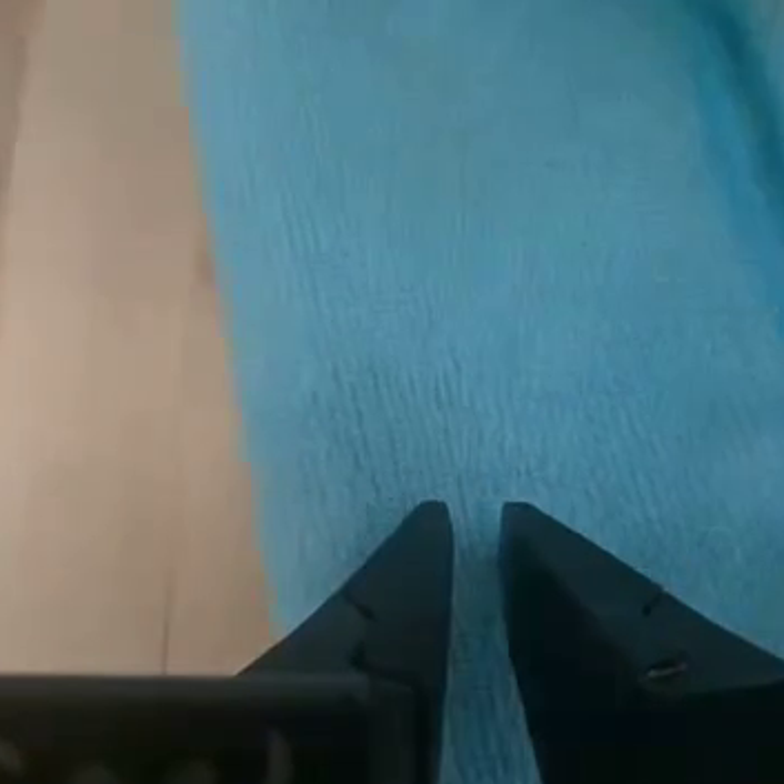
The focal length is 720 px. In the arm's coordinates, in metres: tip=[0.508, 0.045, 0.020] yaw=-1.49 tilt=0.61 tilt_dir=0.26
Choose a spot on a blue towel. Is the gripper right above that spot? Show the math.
Blue towel: pixel (665, 252)
Where the gripper would land: (476, 535)
Offset right in the image ≈ 0.038 m
Offset up in the image ≈ 0.055 m
Image right, in the arm's axes = (cos(yaw), sin(yaw)) = (cos(-1.49), sin(-1.49)) = (0.081, -0.997)
Image up, in the arm's axes = (-sin(yaw), cos(yaw)) = (0.997, 0.081)
Move = offset right × image right + offset up × image up = 0.038 × (0.081, -0.997) + 0.055 × (0.997, 0.081) = (0.058, -0.033) m
Goal = tip + move = (0.508, 0.045) + (0.058, -0.033) = (0.566, 0.012) m
Length of the move = √(0.058² + (-0.033)²) = 0.067 m
Lined up (within 0.02 m)? 0.067 ≥ 0.02, so no
